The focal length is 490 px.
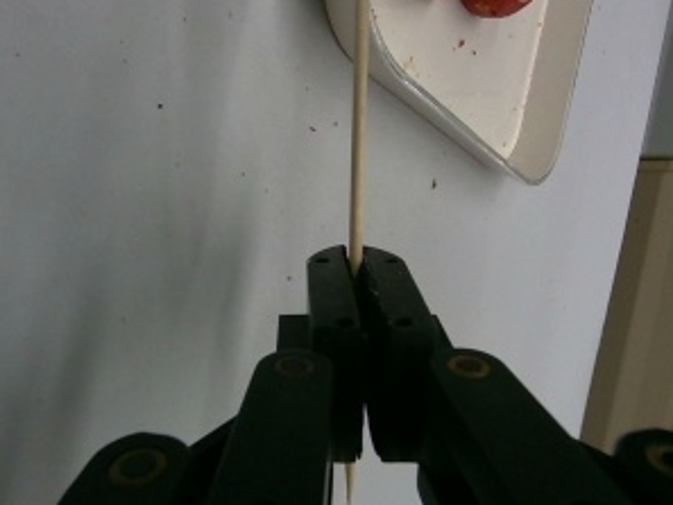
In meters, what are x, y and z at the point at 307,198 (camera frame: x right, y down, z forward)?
(-0.008, -0.015, 0.135)

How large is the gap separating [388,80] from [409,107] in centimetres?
2.9

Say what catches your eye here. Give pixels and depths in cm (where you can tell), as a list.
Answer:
- pale table [57,211]: 8.7 cm
- white tray [522,130]: 22.5 cm
- wooden skewer [356,121]

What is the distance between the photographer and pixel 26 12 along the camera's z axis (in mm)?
80

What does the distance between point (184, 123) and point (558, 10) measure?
0.653 ft

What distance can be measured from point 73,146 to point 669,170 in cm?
150.1

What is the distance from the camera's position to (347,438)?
7.7 centimetres

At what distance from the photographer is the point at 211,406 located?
120mm

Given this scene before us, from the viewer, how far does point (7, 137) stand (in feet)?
0.262

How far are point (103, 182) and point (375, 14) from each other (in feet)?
0.302

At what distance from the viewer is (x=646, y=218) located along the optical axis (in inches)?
51.29

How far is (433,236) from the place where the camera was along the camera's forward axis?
18.9 cm

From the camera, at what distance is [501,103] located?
210 millimetres

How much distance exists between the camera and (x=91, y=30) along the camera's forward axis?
3.46 inches

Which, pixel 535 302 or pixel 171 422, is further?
pixel 535 302

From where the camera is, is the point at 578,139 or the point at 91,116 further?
the point at 578,139

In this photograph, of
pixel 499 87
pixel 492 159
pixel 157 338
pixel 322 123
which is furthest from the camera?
pixel 499 87

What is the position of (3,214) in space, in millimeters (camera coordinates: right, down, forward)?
(-57, -7, 81)
